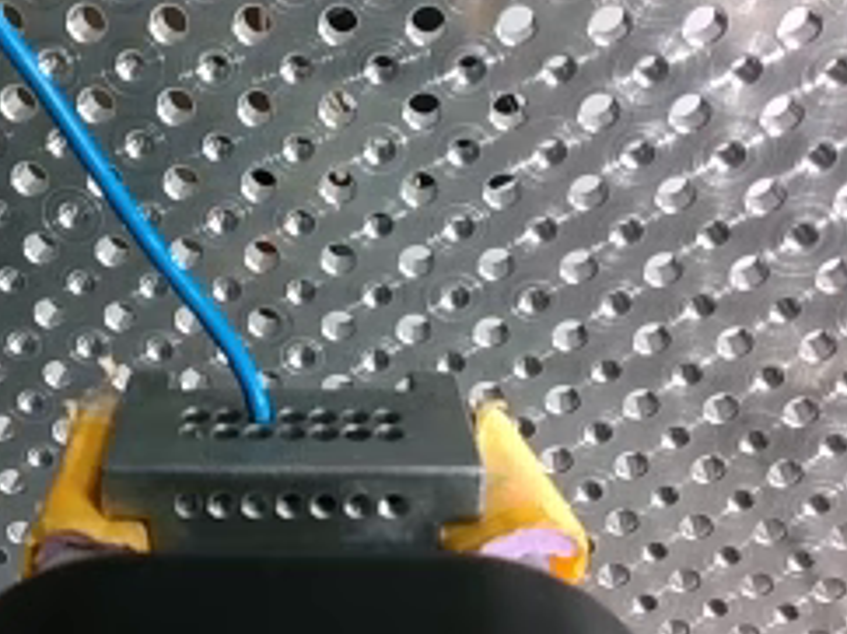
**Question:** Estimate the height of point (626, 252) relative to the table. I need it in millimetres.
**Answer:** 0

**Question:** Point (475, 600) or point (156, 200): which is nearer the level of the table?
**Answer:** point (156, 200)

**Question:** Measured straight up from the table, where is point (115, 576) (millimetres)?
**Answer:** 183

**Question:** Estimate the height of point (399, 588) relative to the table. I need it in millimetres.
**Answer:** 181

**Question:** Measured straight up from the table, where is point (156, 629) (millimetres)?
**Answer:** 188

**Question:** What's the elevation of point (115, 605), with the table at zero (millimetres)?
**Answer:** 186

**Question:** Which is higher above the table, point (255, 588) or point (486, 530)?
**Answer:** point (255, 588)

